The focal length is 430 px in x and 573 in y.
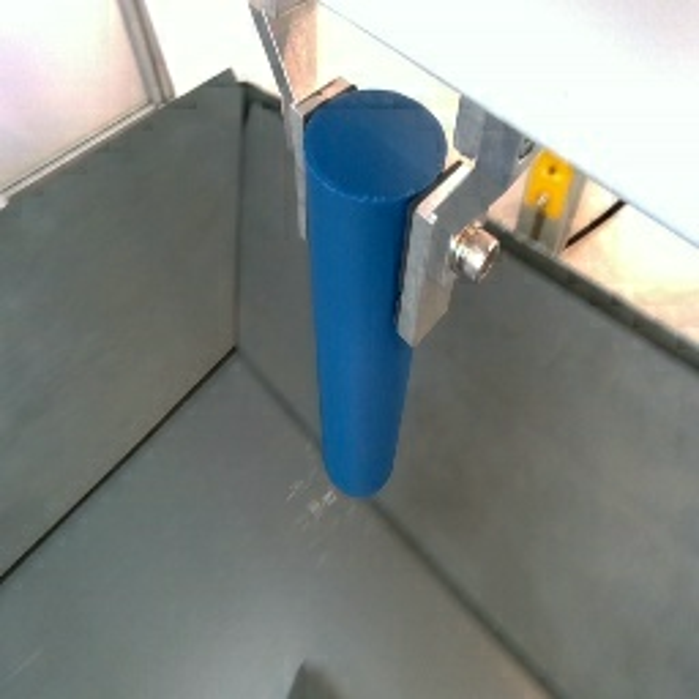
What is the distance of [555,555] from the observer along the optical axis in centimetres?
32.0

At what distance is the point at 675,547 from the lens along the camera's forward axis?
28.3 cm

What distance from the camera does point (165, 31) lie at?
779 millimetres

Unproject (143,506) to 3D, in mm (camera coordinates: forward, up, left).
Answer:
(421, -115, 196)

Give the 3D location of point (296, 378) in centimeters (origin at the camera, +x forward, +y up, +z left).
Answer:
(45.5, -2.0, 4.8)

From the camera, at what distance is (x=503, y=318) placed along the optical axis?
343mm

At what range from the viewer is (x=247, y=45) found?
0.62 meters

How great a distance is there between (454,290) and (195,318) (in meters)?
0.29

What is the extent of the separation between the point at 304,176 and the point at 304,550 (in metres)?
0.31

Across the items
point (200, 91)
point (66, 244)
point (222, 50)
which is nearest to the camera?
point (66, 244)

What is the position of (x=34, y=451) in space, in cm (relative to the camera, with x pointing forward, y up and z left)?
(40.2, -7.1, 29.2)

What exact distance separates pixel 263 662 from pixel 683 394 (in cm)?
34.5

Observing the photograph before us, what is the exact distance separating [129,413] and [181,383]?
57 millimetres

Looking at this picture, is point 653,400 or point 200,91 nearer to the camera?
point 653,400

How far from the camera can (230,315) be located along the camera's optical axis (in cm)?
50.4

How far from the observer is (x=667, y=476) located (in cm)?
28.6

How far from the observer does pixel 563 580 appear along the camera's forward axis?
31.8 centimetres

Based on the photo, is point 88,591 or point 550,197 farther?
point 88,591

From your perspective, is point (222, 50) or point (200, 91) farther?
point (222, 50)

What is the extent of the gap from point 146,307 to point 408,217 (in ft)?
1.34

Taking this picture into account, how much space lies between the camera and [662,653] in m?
0.29

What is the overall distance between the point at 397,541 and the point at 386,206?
0.32 metres

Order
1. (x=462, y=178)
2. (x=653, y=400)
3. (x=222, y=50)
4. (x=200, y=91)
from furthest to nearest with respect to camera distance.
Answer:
(x=222, y=50)
(x=200, y=91)
(x=653, y=400)
(x=462, y=178)
